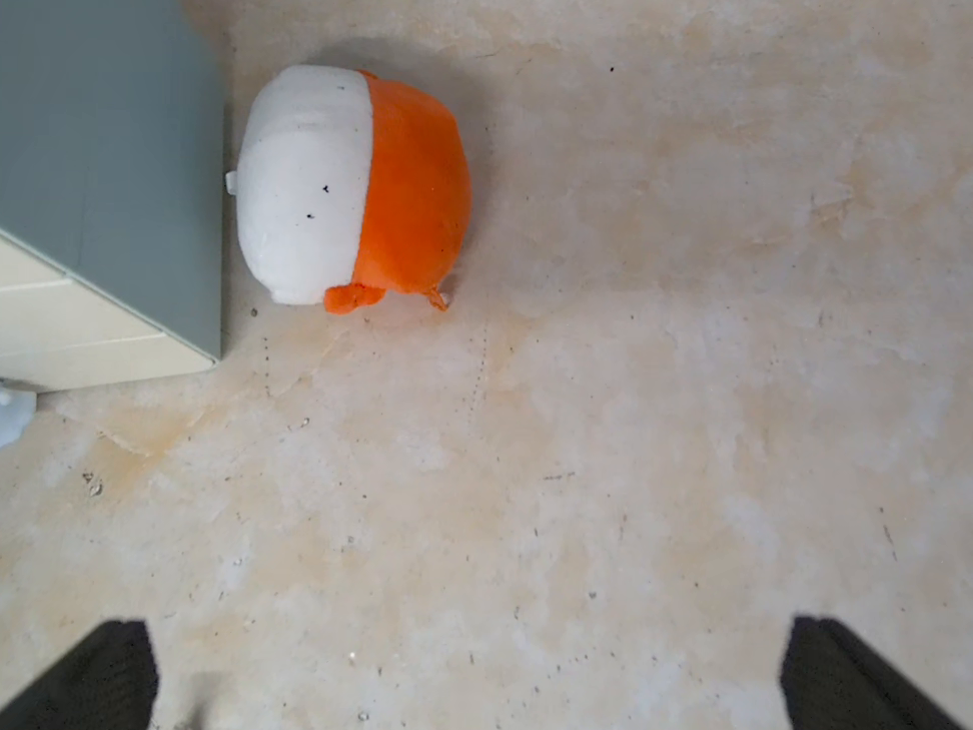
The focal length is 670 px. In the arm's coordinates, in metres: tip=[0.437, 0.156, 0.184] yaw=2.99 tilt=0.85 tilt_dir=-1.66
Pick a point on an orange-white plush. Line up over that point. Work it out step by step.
Orange-white plush: pixel (350, 185)
Going straight down, the gripper lands at: (472, 607)
Gap right in the image ≈ -0.040 m
Gap up in the image ≈ 0.132 m
Image right, in the arm's axes = (cos(yaw), sin(yaw)) = (cos(2.99), sin(2.99)) = (-0.989, 0.151)
Image up, in the arm's axes = (-sin(yaw), cos(yaw)) = (-0.151, -0.989)
Move = gap right × image right + gap up × image up = -0.040 × (-0.989, 0.151) + 0.132 × (-0.151, -0.989) = (0.020, -0.137) m
Goal = tip + move = (0.437, 0.156) + (0.020, -0.137) = (0.457, 0.019) m
Length of the move = √(0.020² + (-0.137)²) = 0.138 m
Lined up already (within 0.02 m)? 0.138 ≥ 0.02, so no
